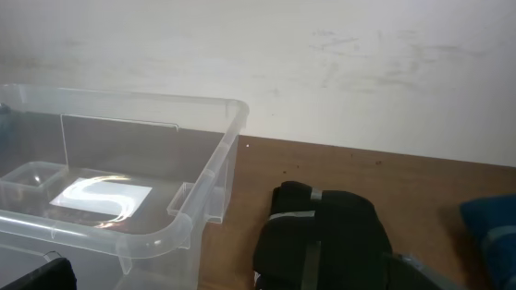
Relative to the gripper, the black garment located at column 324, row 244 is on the right.
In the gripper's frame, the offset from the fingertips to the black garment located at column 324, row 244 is 3.9 inches right, 4.5 inches down and 6.0 inches forward.
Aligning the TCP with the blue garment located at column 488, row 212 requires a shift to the right.
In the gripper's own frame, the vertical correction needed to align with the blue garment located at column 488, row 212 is 4.7 inches down.
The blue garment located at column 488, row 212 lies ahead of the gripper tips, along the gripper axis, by 8.4 inches.
